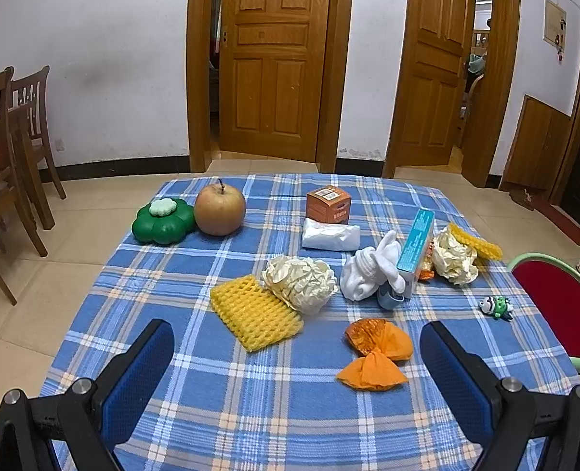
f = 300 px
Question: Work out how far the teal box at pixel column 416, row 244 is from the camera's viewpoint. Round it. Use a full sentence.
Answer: The teal box at pixel column 416, row 244 sits 28 cm from the camera.

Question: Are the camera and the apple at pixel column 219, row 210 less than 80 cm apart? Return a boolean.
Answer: true

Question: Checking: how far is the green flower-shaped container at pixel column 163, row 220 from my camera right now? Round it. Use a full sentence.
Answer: The distance between the lens and the green flower-shaped container at pixel column 163, row 220 is 36 cm.

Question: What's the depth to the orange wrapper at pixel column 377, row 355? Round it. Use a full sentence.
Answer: The camera depth at the orange wrapper at pixel column 377, row 355 is 22 cm.

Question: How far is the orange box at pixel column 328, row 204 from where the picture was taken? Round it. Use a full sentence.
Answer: From the viewpoint of this photo, the orange box at pixel column 328, row 204 is 37 cm away.

